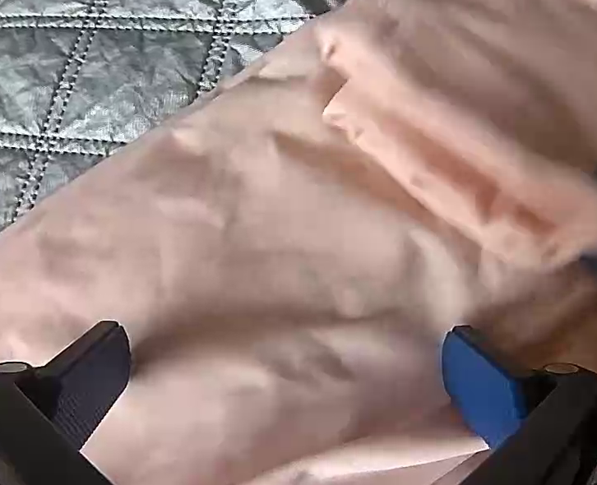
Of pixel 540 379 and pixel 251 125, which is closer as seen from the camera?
pixel 540 379

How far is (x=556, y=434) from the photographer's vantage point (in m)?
0.077

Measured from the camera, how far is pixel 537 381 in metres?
0.099

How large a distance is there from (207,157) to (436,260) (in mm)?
69

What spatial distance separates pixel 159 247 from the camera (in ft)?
0.495

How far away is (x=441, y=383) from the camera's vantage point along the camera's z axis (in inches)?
5.40

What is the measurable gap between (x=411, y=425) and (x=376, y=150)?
0.238 feet

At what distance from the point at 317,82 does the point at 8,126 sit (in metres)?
0.100

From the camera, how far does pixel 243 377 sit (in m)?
0.140

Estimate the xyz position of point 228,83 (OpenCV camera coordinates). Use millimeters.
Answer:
(-21, -47, 164)

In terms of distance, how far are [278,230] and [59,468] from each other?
0.092 meters

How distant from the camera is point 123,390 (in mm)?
140

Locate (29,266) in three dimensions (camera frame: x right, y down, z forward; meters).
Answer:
(-0.077, 0.008, 0.150)

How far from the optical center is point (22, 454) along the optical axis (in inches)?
2.80

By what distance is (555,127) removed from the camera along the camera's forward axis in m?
0.142

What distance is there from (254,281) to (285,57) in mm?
68

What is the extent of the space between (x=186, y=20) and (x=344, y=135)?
0.066 m

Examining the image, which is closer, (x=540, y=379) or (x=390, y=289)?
(x=540, y=379)

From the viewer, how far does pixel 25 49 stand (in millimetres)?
172

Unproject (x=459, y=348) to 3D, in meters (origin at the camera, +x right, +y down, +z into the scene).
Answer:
(0.036, 0.024, 0.125)
